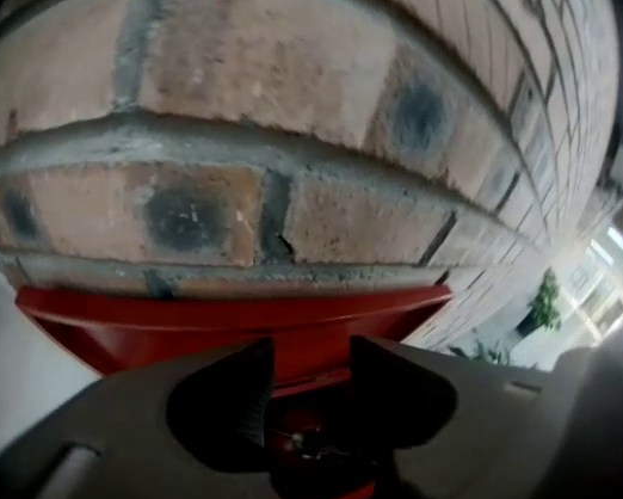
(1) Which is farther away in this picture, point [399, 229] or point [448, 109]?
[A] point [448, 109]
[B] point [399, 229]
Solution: [B] point [399, 229]
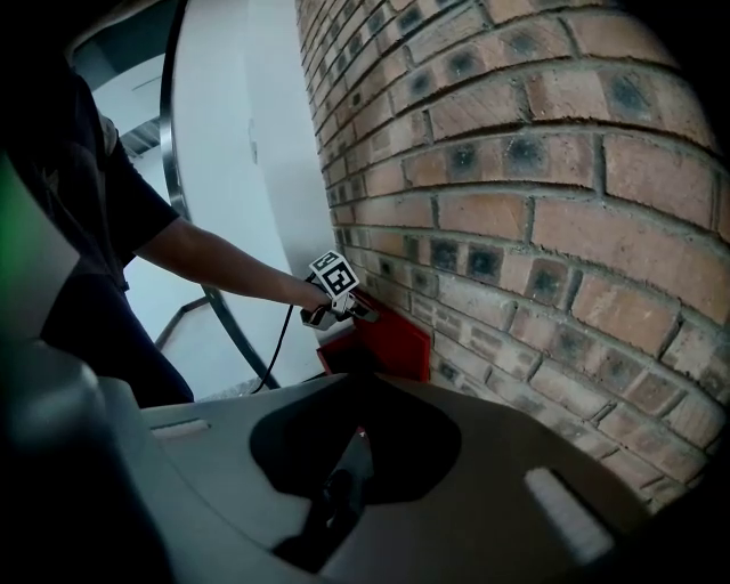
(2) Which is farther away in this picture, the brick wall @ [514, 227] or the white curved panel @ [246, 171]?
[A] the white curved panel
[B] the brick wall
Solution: [A] the white curved panel
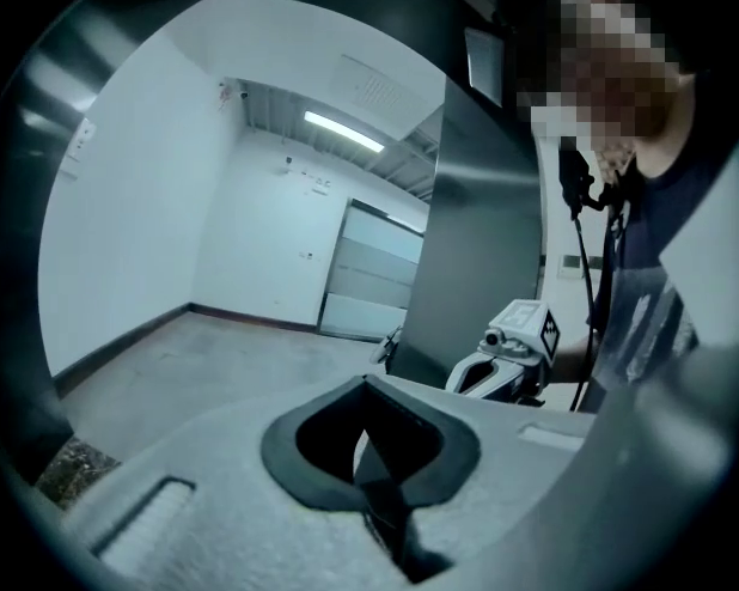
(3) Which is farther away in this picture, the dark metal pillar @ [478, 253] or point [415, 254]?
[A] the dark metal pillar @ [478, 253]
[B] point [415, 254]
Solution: [B] point [415, 254]
